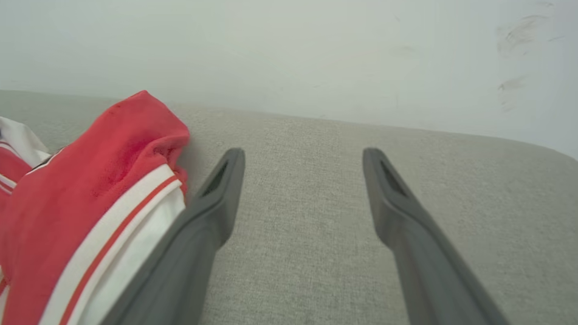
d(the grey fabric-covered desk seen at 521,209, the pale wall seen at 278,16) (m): 0.473
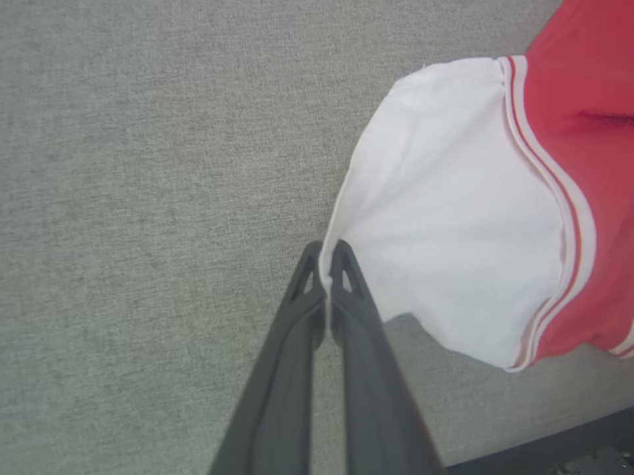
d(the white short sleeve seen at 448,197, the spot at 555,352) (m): 0.098
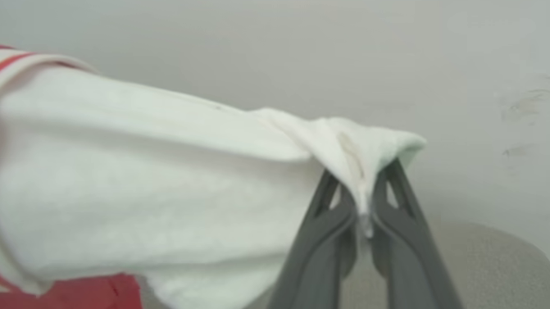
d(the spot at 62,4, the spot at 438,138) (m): 0.635
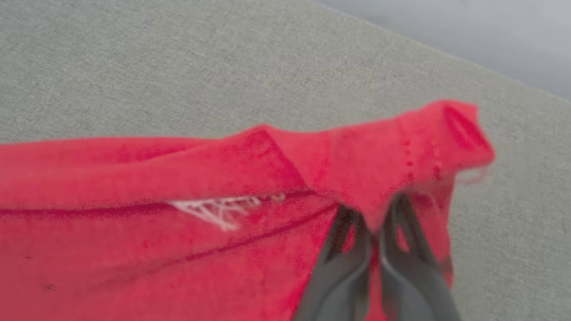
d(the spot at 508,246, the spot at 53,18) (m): 0.384
